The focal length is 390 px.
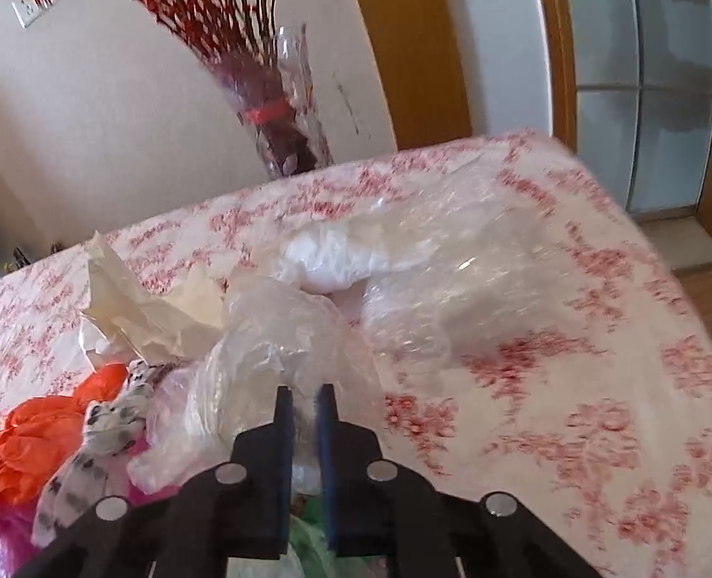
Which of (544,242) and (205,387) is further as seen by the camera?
(544,242)

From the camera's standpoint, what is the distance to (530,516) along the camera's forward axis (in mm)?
64

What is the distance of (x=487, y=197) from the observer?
0.667ft

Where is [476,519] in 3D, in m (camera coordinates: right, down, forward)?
(0.027, 0.047, 0.068)

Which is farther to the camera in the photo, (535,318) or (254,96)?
(254,96)

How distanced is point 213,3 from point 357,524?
1.473ft

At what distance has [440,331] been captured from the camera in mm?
174

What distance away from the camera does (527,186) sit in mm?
281

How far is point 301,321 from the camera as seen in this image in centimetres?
14.3

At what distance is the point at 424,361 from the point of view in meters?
0.19

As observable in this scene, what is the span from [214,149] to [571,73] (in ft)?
2.58

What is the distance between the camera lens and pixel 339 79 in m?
0.67

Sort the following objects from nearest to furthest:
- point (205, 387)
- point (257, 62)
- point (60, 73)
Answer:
point (205, 387), point (257, 62), point (60, 73)

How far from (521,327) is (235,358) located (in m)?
0.14

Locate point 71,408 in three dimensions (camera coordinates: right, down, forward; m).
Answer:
(-0.156, 0.066, 0.164)

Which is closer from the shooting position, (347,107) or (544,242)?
(544,242)

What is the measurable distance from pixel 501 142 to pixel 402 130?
17.56 inches

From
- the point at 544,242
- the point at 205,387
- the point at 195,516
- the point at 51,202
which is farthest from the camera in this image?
the point at 51,202

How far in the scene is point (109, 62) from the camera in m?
0.58

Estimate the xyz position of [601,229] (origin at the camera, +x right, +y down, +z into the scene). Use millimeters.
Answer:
(173, -42, 229)

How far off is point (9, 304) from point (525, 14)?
39.64 inches

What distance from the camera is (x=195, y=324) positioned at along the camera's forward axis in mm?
216

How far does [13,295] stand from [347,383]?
537 millimetres
